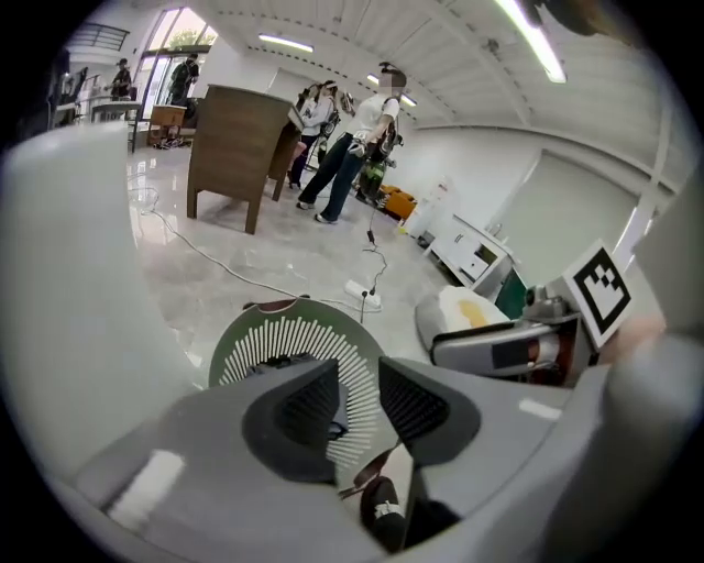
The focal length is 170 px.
[request] 24cm — is the brown desk at (238,154) closer than that to the camera?
[reply] no
[request] Quick check: how far is the brown desk at (238,154) from the basket at (253,340)? Measure in cm.
[reply] 86.6cm
[request] What is the depth separation between the basket at (253,340) and the spot at (457,183), the farther of the two? Measure in cm.
[reply] 221.8cm
[request] Given the spot at (440,241) and the spot at (358,268), return the one farther from the camera.
[reply] the spot at (440,241)
[request] Camera-to-spot at (298,301) range? Measure in cm.
[reply] 34.9cm
[request] How much distance lies between the spot at (358,268) and the spot at (312,276), point to point? Measure in cm.
[reply] 38.4cm
